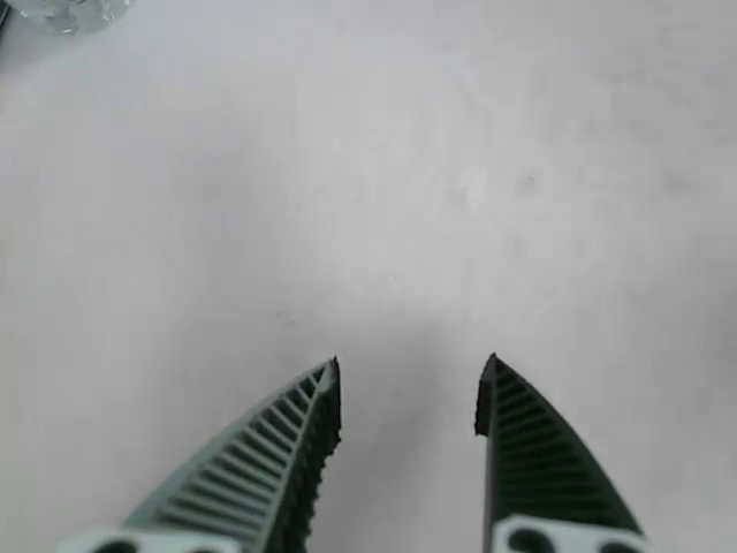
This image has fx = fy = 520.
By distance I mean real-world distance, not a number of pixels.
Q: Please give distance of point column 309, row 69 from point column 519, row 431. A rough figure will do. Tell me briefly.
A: Estimated: 164 mm.
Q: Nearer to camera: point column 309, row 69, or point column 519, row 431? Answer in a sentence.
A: Point column 519, row 431 is closer to the camera.
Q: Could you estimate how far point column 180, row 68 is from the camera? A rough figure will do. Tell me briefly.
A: Roughly 229 mm.
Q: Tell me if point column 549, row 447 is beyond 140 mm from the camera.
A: Nope.
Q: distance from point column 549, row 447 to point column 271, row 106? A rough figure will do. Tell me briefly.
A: Close to 168 mm.
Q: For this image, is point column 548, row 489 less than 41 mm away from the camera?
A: Nope.
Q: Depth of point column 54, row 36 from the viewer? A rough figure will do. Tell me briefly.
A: 255 mm or so.
